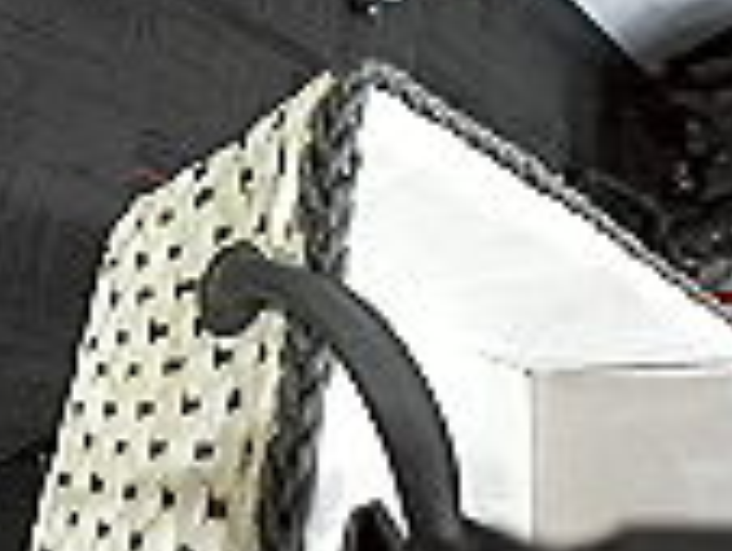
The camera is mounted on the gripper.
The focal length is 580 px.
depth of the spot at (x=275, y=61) 43.9 in
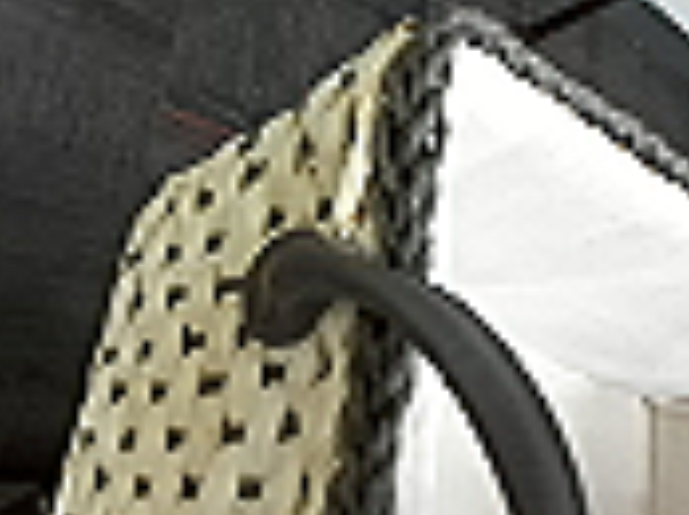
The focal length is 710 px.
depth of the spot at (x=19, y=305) 31.2 in
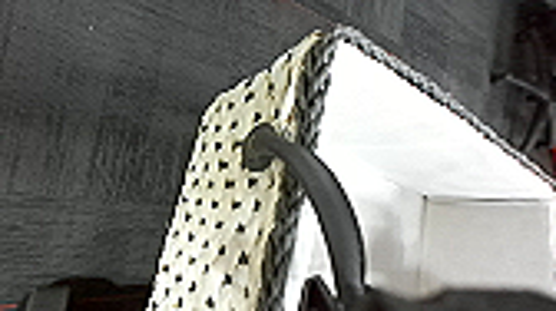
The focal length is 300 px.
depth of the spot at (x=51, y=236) 21.1 in
